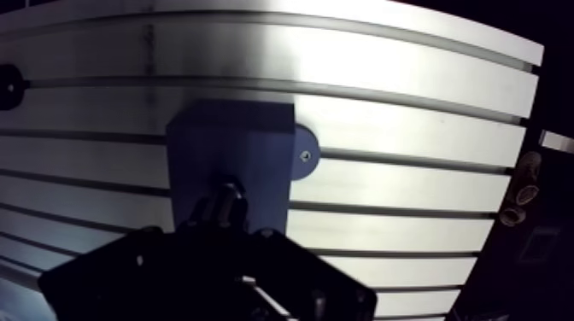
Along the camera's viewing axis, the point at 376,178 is 27 centimetres out.
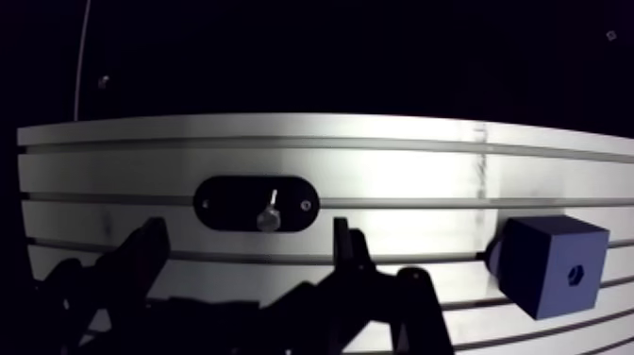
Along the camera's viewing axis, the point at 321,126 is 29 centimetres out.
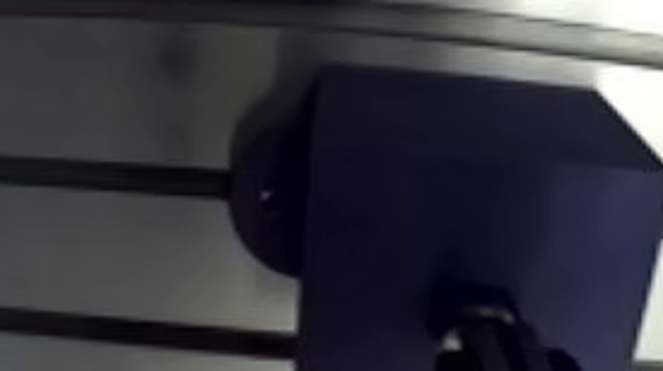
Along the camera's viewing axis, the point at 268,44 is 24 centimetres out.
